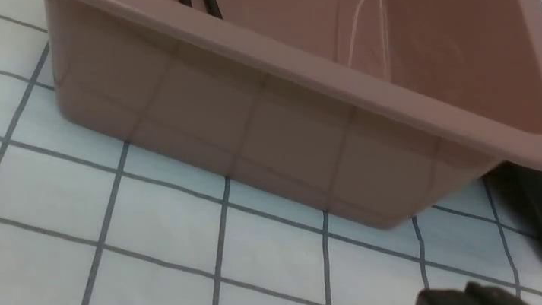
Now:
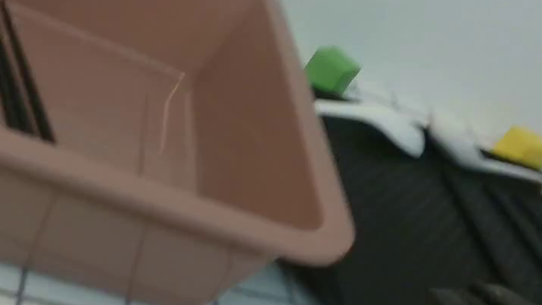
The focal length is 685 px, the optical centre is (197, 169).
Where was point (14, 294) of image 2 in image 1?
[220, 201]
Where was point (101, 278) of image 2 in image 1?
[302, 190]
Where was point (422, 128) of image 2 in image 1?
out of view
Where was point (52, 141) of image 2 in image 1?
hidden
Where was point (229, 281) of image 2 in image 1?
[438, 198]
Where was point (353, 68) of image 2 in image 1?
out of view
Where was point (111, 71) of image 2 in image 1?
out of view
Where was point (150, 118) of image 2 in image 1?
[342, 26]
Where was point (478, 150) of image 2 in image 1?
out of view
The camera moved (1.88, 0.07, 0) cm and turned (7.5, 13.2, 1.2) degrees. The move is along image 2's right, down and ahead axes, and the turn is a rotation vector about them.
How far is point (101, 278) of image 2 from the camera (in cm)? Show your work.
In image 1: (302, 190)
Lens distortion: small
With the camera's turn undone = (302, 190) rotated by (-7.5, -13.2, -1.2) degrees = (145, 280)
Disparity in x = 145 - 101 = 44 px
Pixels from centre = 145 - 197 = -52 px
Depth = (focal length * move right - pixels from centre * move ahead) / disparity = (685 * 1.88 - (-52) * 0) / 44 = (1287.8 - 0) / 44 = 1287.8 / 44 = 29.3 cm
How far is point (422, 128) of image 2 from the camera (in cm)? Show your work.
In image 1: out of view, so can't triangulate
Depth ~ 63.7 cm
